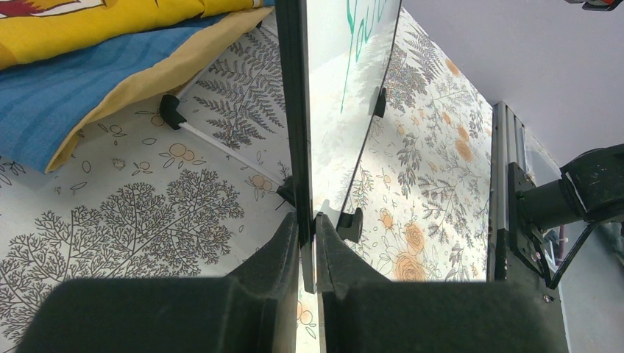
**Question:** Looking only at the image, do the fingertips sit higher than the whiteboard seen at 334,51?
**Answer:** No.

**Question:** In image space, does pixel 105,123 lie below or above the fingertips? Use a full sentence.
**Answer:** In the picture, pixel 105,123 is above the fingertips.

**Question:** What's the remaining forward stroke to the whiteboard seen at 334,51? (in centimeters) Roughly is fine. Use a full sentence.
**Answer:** The whiteboard seen at 334,51 lies ahead of the gripper tips, along the gripper axis, by 2 centimeters.

